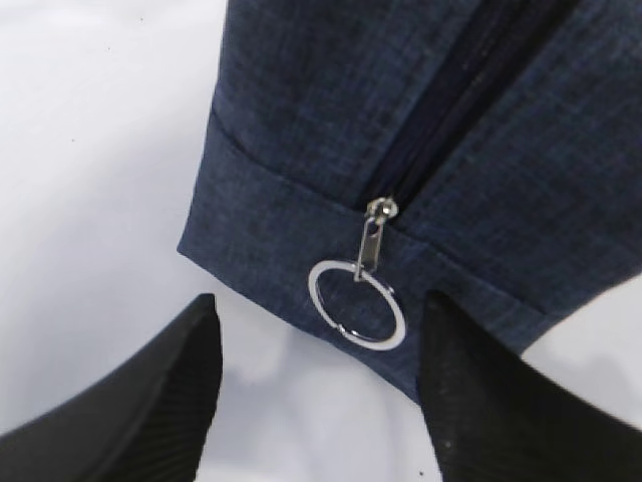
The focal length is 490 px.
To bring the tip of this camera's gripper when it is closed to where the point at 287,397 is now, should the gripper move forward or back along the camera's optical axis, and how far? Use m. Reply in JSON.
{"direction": "forward", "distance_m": 0.067}

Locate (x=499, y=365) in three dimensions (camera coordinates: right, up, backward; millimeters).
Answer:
(30, -24, -85)

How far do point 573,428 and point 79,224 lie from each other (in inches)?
8.54

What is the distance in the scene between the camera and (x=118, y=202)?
235 mm

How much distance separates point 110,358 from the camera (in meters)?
0.19

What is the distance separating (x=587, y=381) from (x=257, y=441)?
0.13 m

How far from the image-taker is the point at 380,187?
113 mm

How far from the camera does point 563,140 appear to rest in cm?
8.8

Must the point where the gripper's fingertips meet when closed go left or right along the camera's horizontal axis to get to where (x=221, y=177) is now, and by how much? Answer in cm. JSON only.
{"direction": "left", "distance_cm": 2.7}

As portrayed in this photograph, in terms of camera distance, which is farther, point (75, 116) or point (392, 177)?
point (75, 116)

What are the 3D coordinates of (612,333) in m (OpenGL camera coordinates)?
(0.124, -0.048, -0.214)

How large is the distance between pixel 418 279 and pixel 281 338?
3.60 inches

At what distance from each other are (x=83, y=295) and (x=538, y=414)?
0.19 m

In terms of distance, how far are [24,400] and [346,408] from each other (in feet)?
0.39

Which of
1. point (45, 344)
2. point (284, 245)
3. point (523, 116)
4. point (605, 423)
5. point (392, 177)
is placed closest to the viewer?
point (605, 423)

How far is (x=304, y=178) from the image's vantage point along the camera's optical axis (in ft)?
0.39

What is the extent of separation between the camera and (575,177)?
0.09 meters

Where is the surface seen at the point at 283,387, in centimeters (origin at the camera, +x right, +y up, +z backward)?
(-1.5, -6.3, -19.0)

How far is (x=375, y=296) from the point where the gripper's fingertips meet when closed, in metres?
0.03

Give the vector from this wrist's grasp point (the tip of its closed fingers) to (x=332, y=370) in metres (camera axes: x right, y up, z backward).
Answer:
(0.005, -0.033, -0.074)

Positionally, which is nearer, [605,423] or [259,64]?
[605,423]

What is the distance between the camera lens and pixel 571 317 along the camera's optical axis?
218mm

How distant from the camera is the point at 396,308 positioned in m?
0.13

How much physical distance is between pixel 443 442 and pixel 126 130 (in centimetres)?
22.6

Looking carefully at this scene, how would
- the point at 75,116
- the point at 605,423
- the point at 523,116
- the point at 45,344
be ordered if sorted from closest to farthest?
the point at 605,423 < the point at 523,116 < the point at 45,344 < the point at 75,116

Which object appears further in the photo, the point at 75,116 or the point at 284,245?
the point at 75,116

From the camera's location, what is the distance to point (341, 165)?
11.3cm
